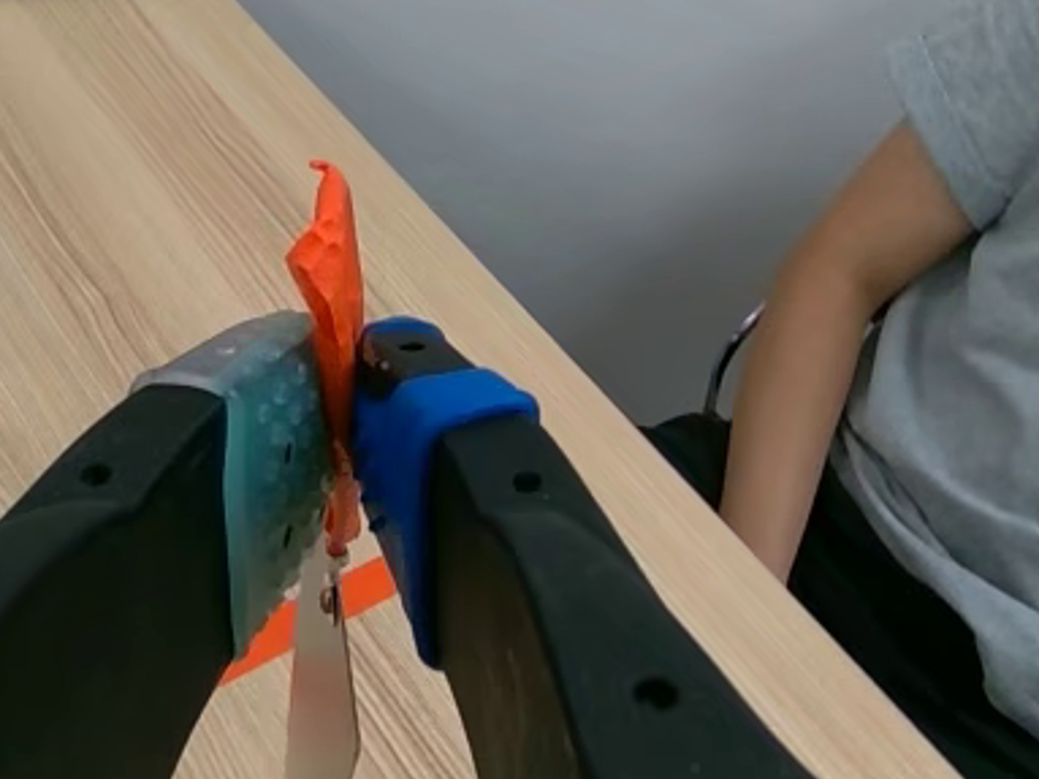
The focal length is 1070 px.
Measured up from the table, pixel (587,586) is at 36 centimetres.
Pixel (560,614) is 36 centimetres above the table.
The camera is 42 centimetres above the table.
